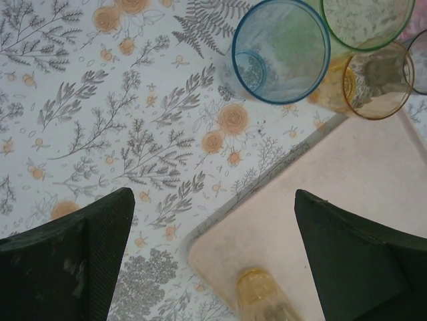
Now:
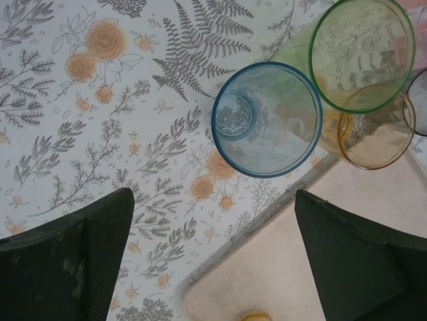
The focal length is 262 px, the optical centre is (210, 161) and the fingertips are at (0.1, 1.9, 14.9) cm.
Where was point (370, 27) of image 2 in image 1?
out of view
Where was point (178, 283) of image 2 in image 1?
[184, 236]
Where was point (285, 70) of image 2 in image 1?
[293, 4]
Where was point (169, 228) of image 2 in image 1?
[179, 180]
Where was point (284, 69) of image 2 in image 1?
[292, 4]
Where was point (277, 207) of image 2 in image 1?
[281, 166]
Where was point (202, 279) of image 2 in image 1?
[206, 233]
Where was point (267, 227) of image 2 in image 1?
[271, 185]
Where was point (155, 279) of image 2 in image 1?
[163, 230]
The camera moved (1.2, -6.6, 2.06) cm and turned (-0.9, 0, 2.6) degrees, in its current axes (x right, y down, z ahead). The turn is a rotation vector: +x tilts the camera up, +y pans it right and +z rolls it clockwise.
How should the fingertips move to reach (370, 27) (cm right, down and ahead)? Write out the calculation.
Match in image 1: out of view, so can't triangulate
Estimated depth ≈ 20.0 cm
Right of the camera = (x - centre x) × depth / focal length = (370 - 210) × 20.0 / 262 = 12.2 cm
Down from the camera = (y - centre y) × depth / focal length = (27 - 161) × 20.0 / 262 = -10.2 cm
Offset = (right, down, depth) - fingertips = (12.2, -10.2, 20.0) - (0.1, 1.9, 14.9) = (12.1, -12.1, 5.1) cm
Between the fingers? no
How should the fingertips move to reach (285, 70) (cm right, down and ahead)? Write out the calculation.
Match in image 1: (293, 4)
Lens distortion: small
Without the rotation = (293, 4) rotated by (0.9, 0, -2.6) degrees = (286, -5)
Parallax in y = -5 - 70 = -75 px
Pixels from centre = -5 - 161 = -166 px
Depth = (focal length × move down - pixels from centre × move ahead) / parallax = (262 × (-6.6) - (-166) × 2.06) / (-75) = (-1729.2 - (-341.96)) / (-75) = -1387.24 / (-75) = 18.5 cm
Right of the camera = (x - centre x) × depth / focal length = (285 - 210) × 18.5 / 262 = 5.3 cm
Down from the camera = (y - centre y) × depth / focal length = (70 - 161) × 18.5 / 262 = -6.4 cm
Offset = (right, down, depth) - fingertips = (5.3, -6.4, 18.5) - (0.1, 1.9, 14.9) = (5.2, -8.3, 3.6) cm
Between the fingers? no
